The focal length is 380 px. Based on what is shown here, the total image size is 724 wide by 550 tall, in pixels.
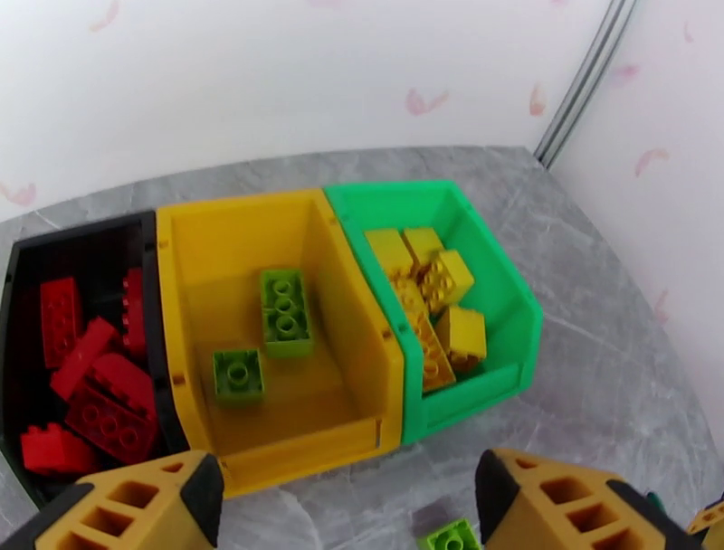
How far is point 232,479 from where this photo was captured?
0.178 m

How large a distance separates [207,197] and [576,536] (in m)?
0.375

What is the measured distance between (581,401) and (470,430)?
13.6cm

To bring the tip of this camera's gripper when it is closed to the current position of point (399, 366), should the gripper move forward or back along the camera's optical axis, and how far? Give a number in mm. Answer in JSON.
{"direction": "forward", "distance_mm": 113}

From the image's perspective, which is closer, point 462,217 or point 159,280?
point 159,280

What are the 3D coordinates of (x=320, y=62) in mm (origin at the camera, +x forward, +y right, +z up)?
(332, -30, 220)

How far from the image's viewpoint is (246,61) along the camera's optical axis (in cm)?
29.9

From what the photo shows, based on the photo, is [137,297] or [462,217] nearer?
[137,297]

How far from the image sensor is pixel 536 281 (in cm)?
38.3

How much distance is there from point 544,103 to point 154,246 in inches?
23.27

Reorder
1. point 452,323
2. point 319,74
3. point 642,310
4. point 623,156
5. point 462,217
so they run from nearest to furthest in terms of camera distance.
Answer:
point 452,323 → point 462,217 → point 319,74 → point 642,310 → point 623,156

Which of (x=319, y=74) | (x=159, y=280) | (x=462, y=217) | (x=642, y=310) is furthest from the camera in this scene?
(x=642, y=310)

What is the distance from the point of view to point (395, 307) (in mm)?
220

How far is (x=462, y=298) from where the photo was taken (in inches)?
12.31

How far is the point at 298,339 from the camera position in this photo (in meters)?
0.261

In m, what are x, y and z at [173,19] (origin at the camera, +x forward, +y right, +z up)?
(0.230, -0.150, 0.222)

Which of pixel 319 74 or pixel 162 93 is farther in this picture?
pixel 319 74

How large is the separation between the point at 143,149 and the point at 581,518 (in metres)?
0.411

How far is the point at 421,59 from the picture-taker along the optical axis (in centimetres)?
37.0

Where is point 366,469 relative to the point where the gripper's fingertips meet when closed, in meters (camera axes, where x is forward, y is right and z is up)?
(0.145, 0.008, -0.078)

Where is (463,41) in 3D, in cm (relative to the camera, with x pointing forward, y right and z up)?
(36.5, 13.4, 28.7)

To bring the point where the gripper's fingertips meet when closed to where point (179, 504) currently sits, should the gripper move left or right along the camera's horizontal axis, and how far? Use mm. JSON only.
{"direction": "left", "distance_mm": 40}

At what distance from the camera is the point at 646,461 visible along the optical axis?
27.2 cm

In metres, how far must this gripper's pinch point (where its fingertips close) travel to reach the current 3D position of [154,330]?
0.139

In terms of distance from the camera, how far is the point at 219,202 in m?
0.244

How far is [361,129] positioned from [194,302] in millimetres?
280

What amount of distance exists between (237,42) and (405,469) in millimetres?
376
